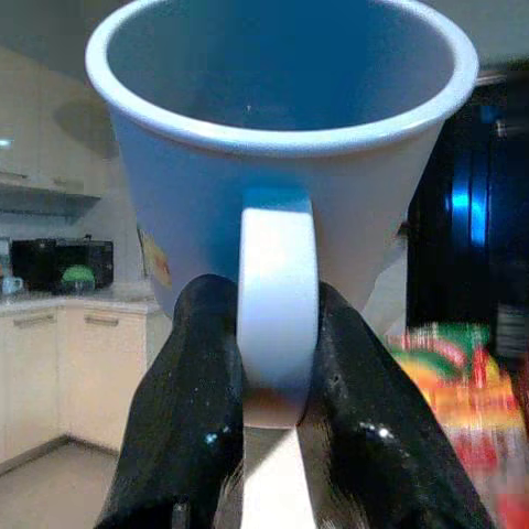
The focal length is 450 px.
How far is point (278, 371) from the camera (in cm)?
7.1
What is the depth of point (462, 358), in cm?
42.3
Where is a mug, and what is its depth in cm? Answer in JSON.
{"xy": [223, 74], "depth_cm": 13.2}
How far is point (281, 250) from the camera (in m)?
0.074
